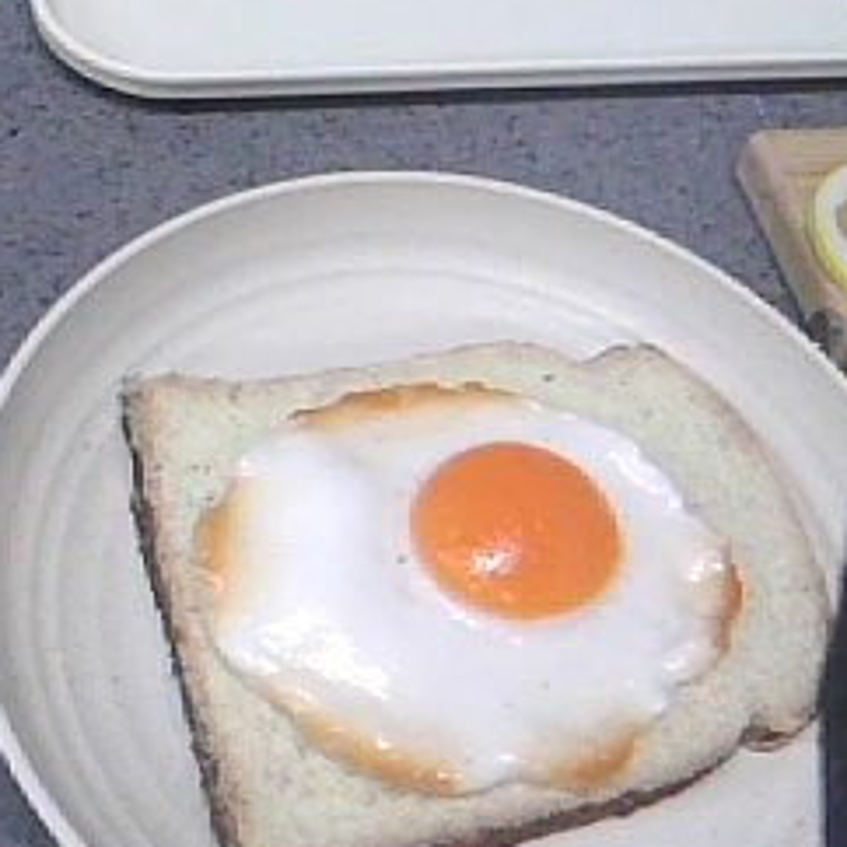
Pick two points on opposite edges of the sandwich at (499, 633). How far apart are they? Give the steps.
Physical span ≈ 10.3 cm
Edge pixels: (428, 354), (551, 832)
Apparent span = sqrt((551 - 428)^2 + (832 - 354)^2) = 494 px
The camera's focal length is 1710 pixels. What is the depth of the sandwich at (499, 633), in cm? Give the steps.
Distance = focal length * physical span / apparent span = 1710 * 10.3 / 494 = 35.7 cm
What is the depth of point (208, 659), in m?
0.315
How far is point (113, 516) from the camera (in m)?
0.347
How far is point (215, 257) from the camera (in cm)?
38.2
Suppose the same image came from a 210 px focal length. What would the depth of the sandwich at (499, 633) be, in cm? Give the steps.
Distance = focal length * physical span / apparent span = 210 * 10.3 / 494 = 4.4 cm
